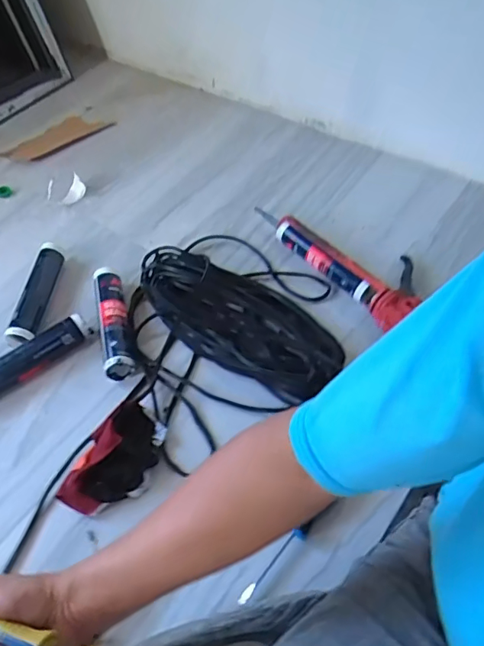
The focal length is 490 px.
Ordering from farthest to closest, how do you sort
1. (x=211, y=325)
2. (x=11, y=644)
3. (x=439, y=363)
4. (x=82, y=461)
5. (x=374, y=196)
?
(x=374, y=196), (x=211, y=325), (x=82, y=461), (x=11, y=644), (x=439, y=363)

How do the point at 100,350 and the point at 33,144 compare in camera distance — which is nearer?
the point at 100,350

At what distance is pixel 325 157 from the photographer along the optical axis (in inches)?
43.88

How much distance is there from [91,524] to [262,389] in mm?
303

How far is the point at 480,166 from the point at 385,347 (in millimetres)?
822

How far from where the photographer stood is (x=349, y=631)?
393 mm

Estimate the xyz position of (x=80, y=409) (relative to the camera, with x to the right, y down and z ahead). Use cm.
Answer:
(-24.6, 13.2, 74.9)

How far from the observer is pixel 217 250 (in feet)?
3.196

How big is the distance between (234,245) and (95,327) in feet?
1.037

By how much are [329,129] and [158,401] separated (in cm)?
78.7

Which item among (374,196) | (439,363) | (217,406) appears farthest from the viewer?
(374,196)

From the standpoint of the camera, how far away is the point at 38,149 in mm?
1184

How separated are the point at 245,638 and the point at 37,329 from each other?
587 mm

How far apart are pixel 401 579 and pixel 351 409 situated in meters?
0.220

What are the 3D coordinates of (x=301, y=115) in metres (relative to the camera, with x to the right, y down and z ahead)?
(0.150, -0.525, 1.244)

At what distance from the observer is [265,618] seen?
1.600ft

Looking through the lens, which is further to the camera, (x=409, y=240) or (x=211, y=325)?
(x=409, y=240)

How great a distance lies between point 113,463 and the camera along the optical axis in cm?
66.3

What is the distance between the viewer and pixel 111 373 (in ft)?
2.548

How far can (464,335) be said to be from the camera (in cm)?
24.9

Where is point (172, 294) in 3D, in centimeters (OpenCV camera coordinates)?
(-12.0, -4.9, 84.4)

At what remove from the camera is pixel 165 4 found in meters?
1.130

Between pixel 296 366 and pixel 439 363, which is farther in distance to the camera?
pixel 296 366
